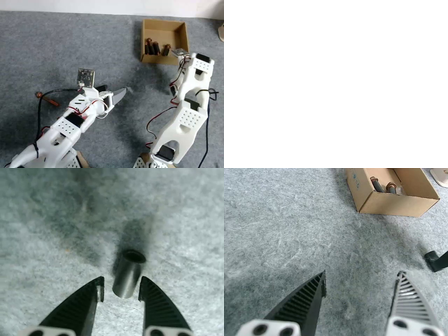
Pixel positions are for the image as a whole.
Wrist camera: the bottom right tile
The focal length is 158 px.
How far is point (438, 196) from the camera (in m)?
0.288
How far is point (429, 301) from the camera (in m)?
0.233
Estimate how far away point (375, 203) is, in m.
0.260
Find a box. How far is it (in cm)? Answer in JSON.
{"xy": [392, 203], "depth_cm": 26.7}
